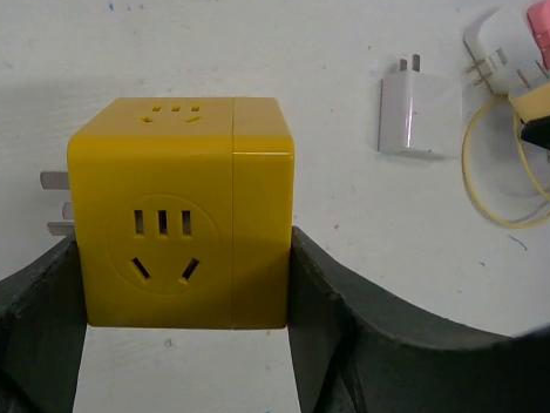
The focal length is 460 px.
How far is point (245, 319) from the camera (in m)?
0.128
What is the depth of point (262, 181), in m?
0.114
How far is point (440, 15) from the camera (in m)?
0.365
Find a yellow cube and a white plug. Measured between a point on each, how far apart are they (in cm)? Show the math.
Yellow cube: at (181, 182), depth ≈ 11.4 cm
White plug: at (498, 39), depth ≈ 36.6 cm
Offset across the image ≈ 25.8 cm
Depth offset = 36.6 - 11.4 = 25.2 cm
Total distance = √(offset across the image² + depth offset²) = √(25.8² + 25.2²) = 36.1 cm
